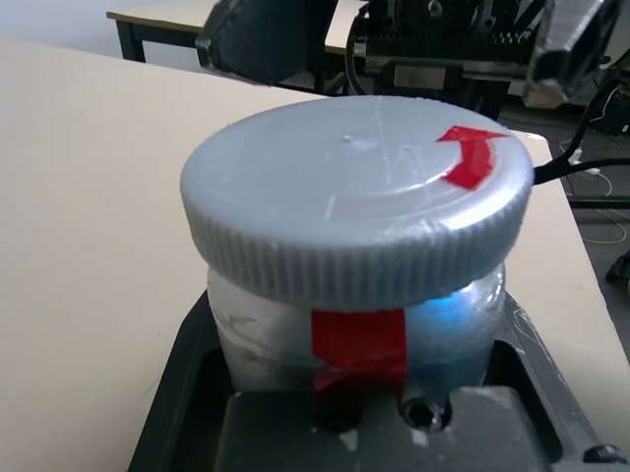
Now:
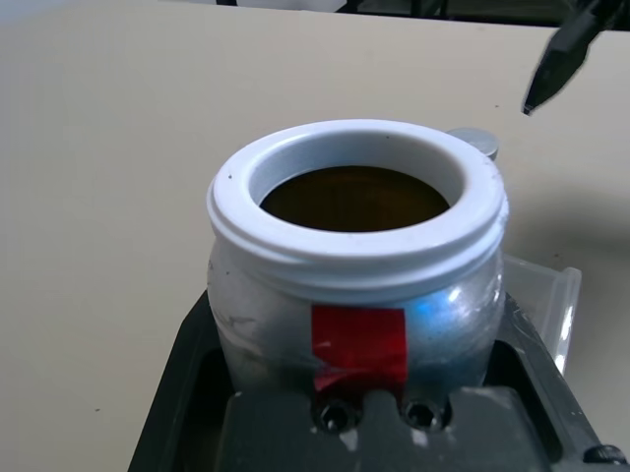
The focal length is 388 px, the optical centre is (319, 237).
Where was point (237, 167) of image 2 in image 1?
moved
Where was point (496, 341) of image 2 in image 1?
on the gripper
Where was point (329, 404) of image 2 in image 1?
on the gripper
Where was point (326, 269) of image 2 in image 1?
moved
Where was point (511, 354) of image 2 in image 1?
on the gripper
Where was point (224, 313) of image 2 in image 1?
on the gripper
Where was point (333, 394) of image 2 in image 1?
on the gripper
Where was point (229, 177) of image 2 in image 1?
moved
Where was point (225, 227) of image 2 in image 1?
moved
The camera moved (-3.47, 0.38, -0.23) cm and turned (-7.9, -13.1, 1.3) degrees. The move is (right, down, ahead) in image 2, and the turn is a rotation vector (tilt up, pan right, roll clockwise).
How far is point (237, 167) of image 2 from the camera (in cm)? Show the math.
In image 1: it moved, so can't triangulate
Depth ≈ 7.9 cm
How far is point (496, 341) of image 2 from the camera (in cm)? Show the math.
In image 1: it moves with the camera, so can't triangulate
Depth ≈ 7.7 cm
